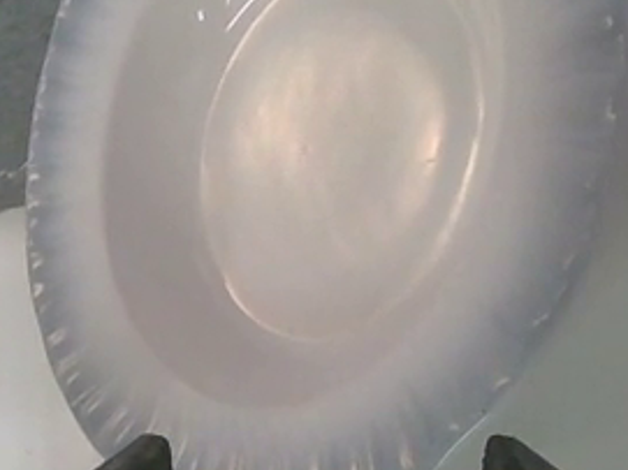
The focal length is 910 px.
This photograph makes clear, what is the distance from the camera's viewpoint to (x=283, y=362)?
0.25 metres

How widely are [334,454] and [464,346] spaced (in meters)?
0.04

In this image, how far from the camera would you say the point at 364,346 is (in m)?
0.23

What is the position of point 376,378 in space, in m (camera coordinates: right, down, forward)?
(0.015, 0.034, 0.209)

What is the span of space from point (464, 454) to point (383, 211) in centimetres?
6.8

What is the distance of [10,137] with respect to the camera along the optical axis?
40.5cm

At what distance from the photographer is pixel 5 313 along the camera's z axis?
0.39 m

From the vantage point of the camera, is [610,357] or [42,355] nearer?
[610,357]

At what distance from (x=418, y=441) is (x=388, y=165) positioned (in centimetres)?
8.4

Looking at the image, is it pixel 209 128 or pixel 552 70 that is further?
pixel 209 128

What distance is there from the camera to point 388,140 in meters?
0.25

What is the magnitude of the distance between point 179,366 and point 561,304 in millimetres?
126

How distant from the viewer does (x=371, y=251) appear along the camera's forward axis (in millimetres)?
245

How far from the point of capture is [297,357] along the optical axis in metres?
0.25

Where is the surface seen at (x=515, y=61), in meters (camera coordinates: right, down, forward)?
(0.045, -0.038, 0.206)

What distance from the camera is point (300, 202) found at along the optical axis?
26.7 cm

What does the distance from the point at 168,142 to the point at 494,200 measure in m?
0.14

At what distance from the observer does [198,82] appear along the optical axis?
29.6 cm

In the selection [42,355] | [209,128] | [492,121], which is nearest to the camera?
[492,121]

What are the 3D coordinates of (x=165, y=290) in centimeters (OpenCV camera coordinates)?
(-4.6, 1.8, 28.2)

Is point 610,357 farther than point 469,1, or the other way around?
point 469,1

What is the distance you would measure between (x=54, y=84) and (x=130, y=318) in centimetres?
8.7

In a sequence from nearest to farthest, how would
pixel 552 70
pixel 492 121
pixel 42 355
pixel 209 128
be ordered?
pixel 552 70, pixel 492 121, pixel 209 128, pixel 42 355
